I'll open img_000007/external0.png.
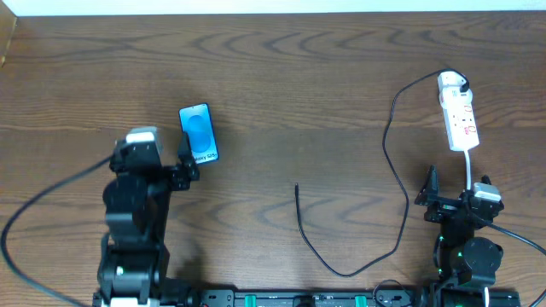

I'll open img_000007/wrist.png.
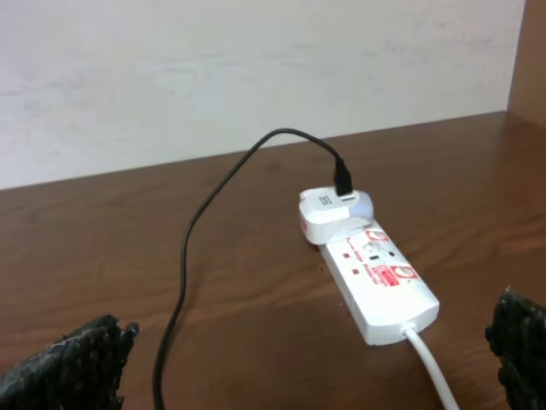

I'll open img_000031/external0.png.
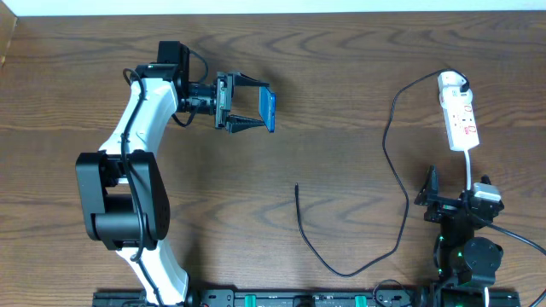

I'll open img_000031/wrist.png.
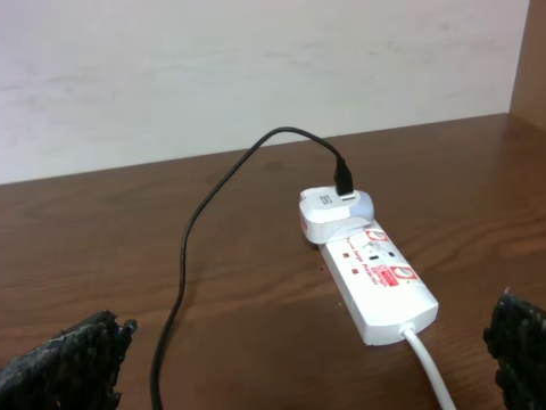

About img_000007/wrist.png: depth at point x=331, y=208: 34.2 centimetres
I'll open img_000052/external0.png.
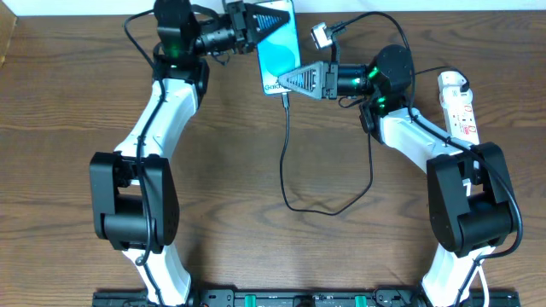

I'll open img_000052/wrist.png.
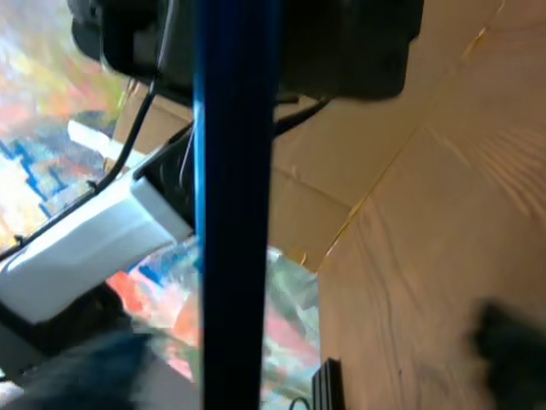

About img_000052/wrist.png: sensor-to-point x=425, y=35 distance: 72.5 centimetres
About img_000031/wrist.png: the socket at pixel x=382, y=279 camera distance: 29.7 centimetres
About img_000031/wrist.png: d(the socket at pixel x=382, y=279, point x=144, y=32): 44.7 centimetres
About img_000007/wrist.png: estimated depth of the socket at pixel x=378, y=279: 29.8 centimetres
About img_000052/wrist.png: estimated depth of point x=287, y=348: 112.8 centimetres
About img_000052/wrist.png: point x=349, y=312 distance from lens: 68.8 centimetres
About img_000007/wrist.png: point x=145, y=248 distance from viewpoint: 41.6 centimetres
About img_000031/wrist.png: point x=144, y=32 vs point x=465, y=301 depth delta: 20.4 centimetres
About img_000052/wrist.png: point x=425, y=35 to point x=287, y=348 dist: 91.8 centimetres
